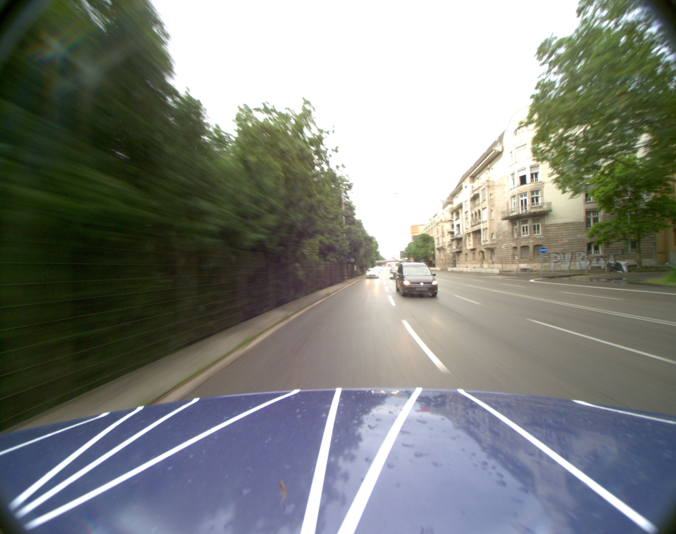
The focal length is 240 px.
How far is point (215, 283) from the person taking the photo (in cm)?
667

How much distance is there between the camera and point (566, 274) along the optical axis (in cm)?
2506

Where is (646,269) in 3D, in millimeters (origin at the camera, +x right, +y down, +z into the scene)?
(31934, 22, 24655)

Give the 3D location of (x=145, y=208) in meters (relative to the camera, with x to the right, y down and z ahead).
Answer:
(-2.60, -0.82, 3.18)

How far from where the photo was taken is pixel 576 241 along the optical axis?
29397 mm

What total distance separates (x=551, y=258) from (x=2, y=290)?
41201 millimetres

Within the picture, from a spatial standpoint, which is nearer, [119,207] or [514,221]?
[119,207]

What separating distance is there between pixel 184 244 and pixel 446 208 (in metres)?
72.5

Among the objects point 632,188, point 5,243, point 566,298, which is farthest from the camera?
point 632,188

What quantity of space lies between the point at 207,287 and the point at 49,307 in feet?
15.6

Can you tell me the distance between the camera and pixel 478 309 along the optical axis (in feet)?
29.3

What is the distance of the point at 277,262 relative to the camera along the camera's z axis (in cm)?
889

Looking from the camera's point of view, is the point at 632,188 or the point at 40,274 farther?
the point at 632,188

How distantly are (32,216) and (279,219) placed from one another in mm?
5539

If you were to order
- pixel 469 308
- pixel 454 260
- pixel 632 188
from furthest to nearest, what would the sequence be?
pixel 454 260
pixel 632 188
pixel 469 308

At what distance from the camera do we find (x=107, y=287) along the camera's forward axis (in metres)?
3.58

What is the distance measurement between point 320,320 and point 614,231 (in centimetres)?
3639

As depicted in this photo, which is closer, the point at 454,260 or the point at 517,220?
the point at 517,220

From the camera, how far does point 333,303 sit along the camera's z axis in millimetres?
11075

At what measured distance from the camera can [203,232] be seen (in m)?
3.76

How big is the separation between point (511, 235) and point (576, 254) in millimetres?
7330

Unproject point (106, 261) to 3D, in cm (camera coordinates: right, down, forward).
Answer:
(-328, -11, 335)

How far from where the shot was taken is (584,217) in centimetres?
2915
